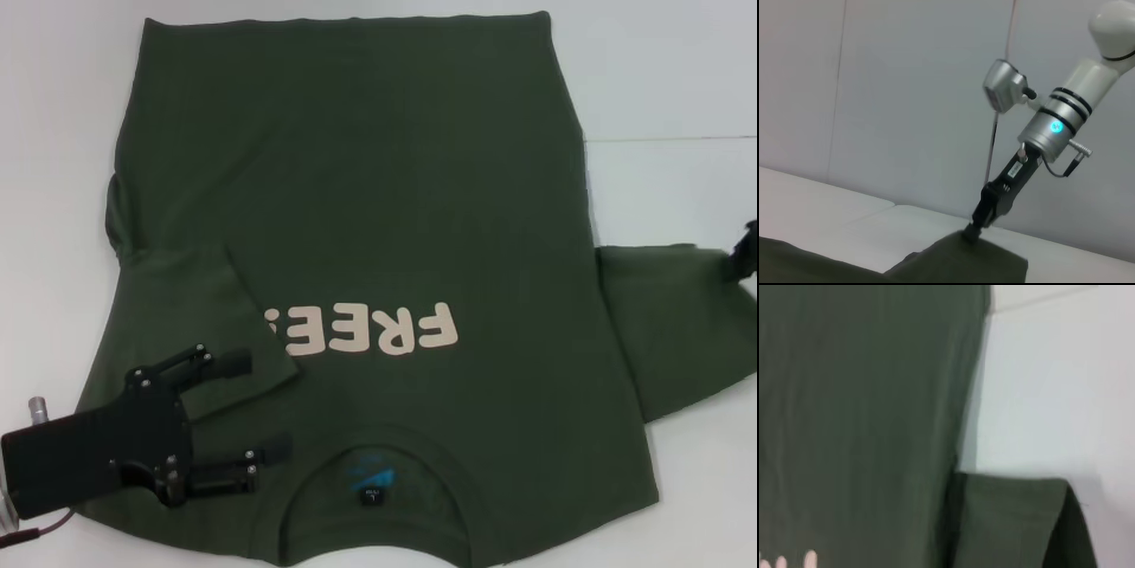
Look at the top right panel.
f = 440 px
Estimate the camera's range to pixel [903, 129]. Give it in centimeters. Tell me briefly. 92 cm, roughly.
Find the depth of pixel [890, 230]. Give it in centimeters. Answer in a sentence. I'd say 74 cm.
which one closer to camera, pixel [785, 45] or pixel [1015, 53]? Answer in a sentence. Pretty sure it's pixel [1015, 53].
